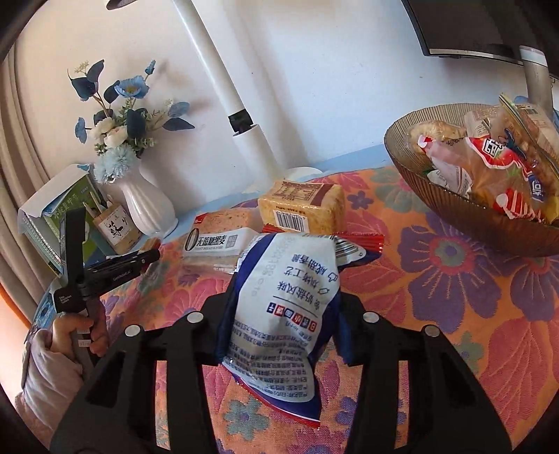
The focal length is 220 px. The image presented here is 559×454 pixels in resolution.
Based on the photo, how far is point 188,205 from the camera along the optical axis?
1.560ft

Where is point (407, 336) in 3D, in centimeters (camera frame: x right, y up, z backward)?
(5.1, -4.4, -6.5)

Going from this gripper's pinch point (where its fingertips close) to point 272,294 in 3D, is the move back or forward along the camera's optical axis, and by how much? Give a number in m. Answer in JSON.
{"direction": "back", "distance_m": 0.047}

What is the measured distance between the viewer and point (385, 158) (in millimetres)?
315

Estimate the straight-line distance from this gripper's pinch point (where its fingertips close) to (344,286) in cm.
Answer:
6.3

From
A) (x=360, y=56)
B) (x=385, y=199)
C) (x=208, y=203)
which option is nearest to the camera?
(x=385, y=199)

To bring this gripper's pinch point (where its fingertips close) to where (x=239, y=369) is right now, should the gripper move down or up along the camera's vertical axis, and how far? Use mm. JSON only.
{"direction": "down", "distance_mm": 21}

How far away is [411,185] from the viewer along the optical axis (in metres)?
0.14

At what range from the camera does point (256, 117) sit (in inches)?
13.99

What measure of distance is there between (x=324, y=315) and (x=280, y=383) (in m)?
0.03

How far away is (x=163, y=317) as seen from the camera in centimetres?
21.1

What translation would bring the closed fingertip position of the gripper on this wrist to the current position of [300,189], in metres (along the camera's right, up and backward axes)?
(0.018, 0.067, -0.063)

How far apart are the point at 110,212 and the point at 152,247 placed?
0.28 meters

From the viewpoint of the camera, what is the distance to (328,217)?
0.18 meters

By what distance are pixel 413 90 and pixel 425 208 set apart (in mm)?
283

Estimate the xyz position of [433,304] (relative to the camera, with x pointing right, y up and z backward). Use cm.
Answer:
(10.8, -5.7, -11.5)

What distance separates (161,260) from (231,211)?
0.17 metres

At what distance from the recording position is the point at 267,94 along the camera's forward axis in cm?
33.0

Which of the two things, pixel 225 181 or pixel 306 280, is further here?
pixel 225 181

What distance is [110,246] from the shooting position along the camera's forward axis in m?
0.47

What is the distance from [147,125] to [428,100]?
0.56 metres

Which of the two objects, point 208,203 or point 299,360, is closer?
point 299,360

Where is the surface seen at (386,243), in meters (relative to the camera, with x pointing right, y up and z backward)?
(0.097, -0.019, -0.177)

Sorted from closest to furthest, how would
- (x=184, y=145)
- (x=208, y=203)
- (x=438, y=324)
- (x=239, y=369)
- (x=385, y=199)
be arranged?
(x=239, y=369), (x=438, y=324), (x=385, y=199), (x=184, y=145), (x=208, y=203)

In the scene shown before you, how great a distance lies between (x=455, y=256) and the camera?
0.430ft

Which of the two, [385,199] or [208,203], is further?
[208,203]

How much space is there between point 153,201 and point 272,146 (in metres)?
0.26
